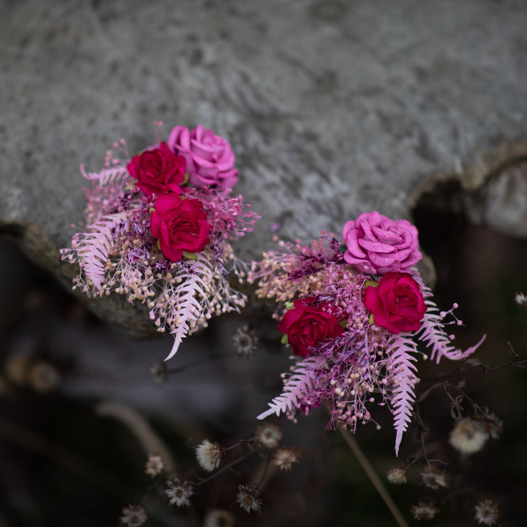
Does the floral hair clip near (354,321) fit in 3.6 cm of space side to side?
Answer: nope
Tell me the width of the red rose bloom near (179,225) in the real world. Answer in centimeters.
Answer: 2.4
For my lab report, what is the width of the magenta rose near (381,243) (centimeters)?
Answer: 3.5
